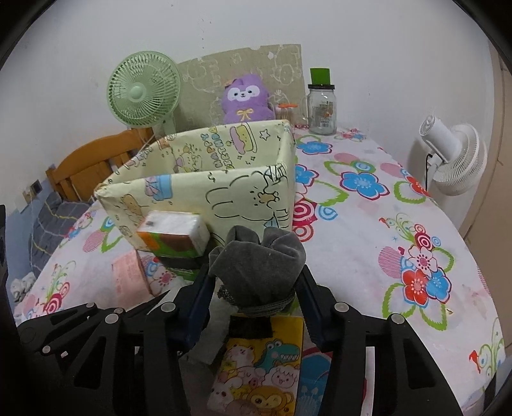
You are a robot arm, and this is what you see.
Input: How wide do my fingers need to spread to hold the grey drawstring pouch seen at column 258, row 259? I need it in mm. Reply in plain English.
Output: Looks like 49 mm.
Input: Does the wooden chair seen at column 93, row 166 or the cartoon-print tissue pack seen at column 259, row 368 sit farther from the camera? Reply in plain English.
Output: The wooden chair is deeper.
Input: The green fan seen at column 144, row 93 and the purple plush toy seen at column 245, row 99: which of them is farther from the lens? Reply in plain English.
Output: The purple plush toy is the more distant one.
